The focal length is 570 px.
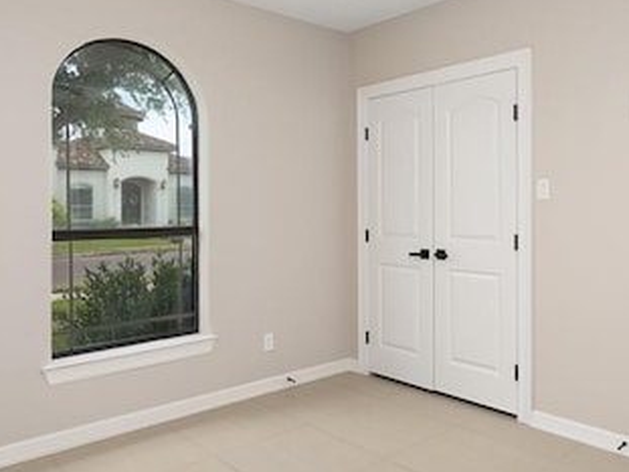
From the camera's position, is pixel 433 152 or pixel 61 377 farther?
pixel 433 152

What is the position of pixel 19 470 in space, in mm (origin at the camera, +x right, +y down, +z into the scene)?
(-1427, 1137, 2928)

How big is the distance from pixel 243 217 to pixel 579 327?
2.17m

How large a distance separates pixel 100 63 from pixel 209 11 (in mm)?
775

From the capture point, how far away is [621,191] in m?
2.87

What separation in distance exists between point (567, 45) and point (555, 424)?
2.12 m

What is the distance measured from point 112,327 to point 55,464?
0.79m

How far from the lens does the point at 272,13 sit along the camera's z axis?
3.96 metres

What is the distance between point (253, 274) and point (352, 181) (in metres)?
1.11

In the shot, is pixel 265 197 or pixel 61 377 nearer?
pixel 61 377

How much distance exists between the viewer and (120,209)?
3467 millimetres

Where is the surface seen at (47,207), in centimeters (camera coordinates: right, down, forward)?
(-139, -15, 308)

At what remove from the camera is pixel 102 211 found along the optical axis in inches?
134

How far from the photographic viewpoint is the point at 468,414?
3.52 metres

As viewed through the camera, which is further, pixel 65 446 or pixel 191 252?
pixel 191 252

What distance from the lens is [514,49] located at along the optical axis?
3.30 metres

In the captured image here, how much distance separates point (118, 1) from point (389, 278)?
253cm

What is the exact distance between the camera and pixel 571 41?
304cm

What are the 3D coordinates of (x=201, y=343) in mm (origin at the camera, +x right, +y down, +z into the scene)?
(-701, 668, 3679)

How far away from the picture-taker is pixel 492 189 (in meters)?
3.47

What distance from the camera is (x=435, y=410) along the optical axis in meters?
3.61
